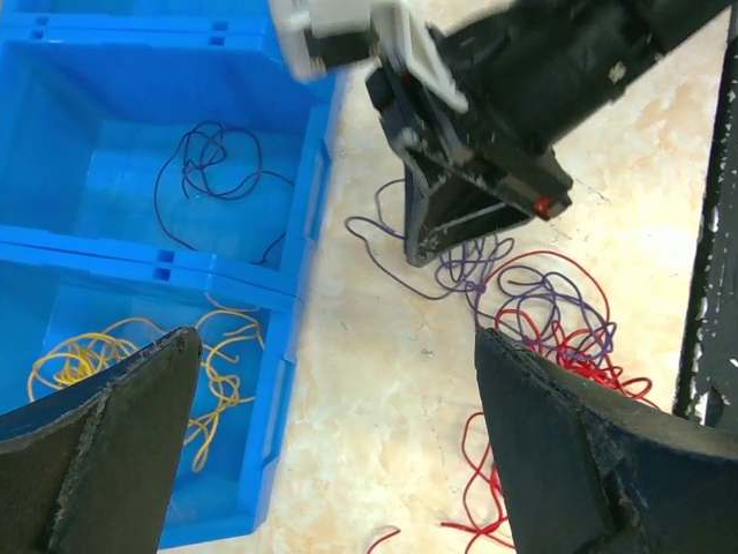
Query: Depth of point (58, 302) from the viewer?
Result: Estimated at 40.2 cm.
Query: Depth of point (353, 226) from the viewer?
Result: Estimated at 39.3 cm.
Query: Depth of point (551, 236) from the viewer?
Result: Estimated at 37.5 cm.
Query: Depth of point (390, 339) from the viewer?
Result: Estimated at 37.4 cm.
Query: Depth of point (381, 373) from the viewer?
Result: Estimated at 37.0 cm.
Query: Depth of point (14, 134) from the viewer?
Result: Estimated at 34.4 cm.
